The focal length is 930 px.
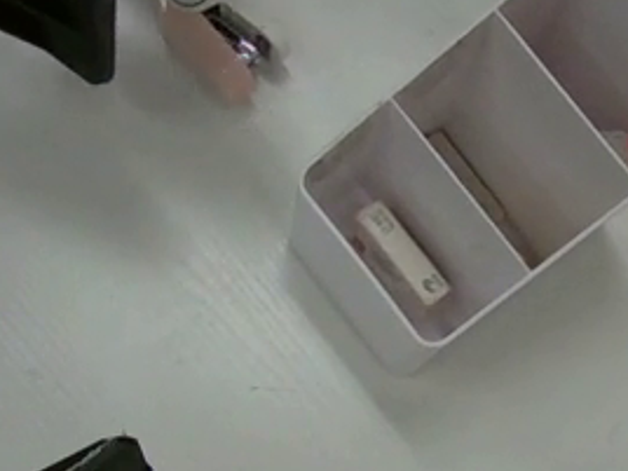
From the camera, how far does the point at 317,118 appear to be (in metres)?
0.475

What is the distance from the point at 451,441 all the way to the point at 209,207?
160mm

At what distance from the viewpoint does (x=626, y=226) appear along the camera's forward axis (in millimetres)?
472

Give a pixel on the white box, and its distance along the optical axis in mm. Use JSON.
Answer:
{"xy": [350, 284], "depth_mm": 405}

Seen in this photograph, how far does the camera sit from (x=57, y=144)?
45.7cm

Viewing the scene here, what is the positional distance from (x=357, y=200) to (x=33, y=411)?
17.6cm

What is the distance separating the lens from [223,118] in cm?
47.0

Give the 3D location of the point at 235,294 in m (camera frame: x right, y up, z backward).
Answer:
(-0.036, -0.028, -0.440)

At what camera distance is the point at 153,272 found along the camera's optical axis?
43.9 cm

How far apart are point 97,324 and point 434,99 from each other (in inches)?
7.20

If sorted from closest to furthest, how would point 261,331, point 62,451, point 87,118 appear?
point 62,451 → point 261,331 → point 87,118

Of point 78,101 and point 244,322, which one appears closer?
point 244,322

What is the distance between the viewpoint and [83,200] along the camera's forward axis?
448 mm

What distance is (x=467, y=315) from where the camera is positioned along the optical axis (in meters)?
0.425

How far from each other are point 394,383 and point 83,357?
0.466ft

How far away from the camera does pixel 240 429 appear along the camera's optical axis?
1.370 ft

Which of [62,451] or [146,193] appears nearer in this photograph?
[62,451]

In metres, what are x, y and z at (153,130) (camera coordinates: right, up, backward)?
(-0.076, 0.050, -0.464)
